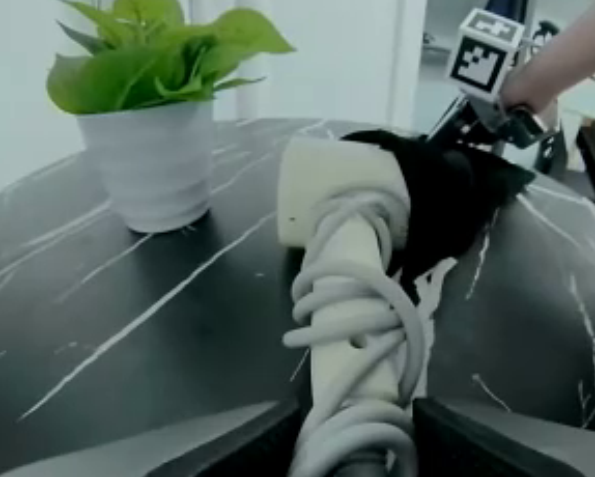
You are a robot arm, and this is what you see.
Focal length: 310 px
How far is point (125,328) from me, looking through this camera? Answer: 16.6 cm.
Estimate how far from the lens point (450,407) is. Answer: 8.6 cm.
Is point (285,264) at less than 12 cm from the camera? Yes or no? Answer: No.
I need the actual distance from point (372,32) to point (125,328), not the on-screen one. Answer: 113.5 cm.
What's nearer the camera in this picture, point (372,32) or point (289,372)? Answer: Point (289,372).
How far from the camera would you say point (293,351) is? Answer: 15.1 cm.
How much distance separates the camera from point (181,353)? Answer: 15.1 cm.
